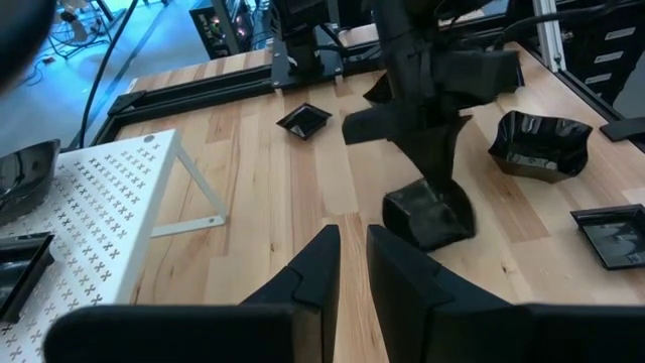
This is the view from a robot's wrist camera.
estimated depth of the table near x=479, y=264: 30.8 centimetres
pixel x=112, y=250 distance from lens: 22.1 centimetres
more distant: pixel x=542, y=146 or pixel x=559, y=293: pixel x=542, y=146
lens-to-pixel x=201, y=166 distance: 48.3 centimetres
